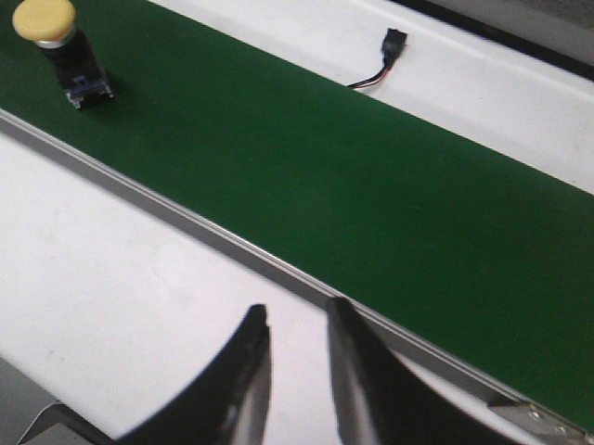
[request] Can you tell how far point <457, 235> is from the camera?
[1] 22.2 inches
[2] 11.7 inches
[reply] 2
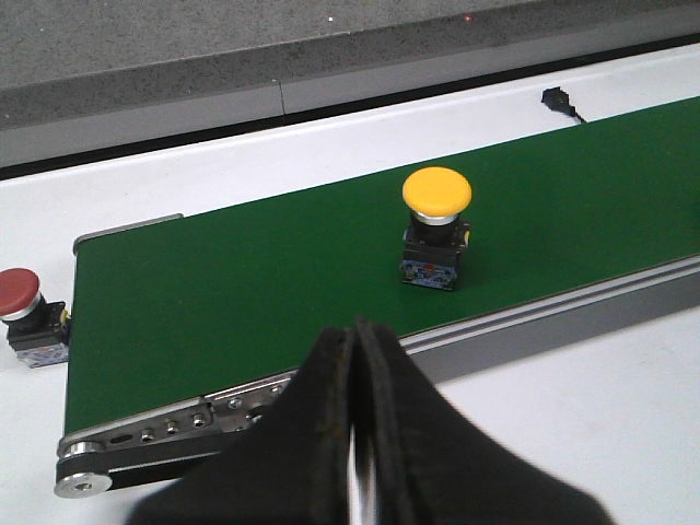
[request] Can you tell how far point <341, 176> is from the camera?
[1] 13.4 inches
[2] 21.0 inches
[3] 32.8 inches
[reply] 2
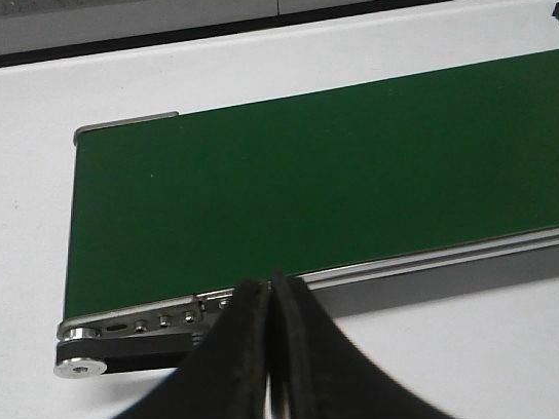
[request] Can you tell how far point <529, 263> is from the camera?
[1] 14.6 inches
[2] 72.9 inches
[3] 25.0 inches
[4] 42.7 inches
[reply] 1
